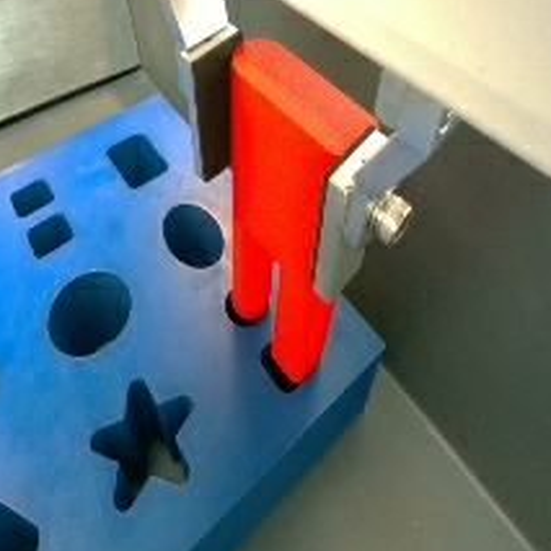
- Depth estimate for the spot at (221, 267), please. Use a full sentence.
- The distance between the lens and the spot at (221, 267) is 0.226 m.
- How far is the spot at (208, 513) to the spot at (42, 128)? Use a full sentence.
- The Euclidean distance from the spot at (208, 513) to the spot at (42, 128) measures 0.335 m.
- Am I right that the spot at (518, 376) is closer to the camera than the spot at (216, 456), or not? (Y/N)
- N
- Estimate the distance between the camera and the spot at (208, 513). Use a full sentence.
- Along the camera's viewing axis, the spot at (208, 513) is 0.160 m out.
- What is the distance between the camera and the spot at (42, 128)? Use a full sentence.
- The depth at the spot at (42, 128) is 0.370 m.
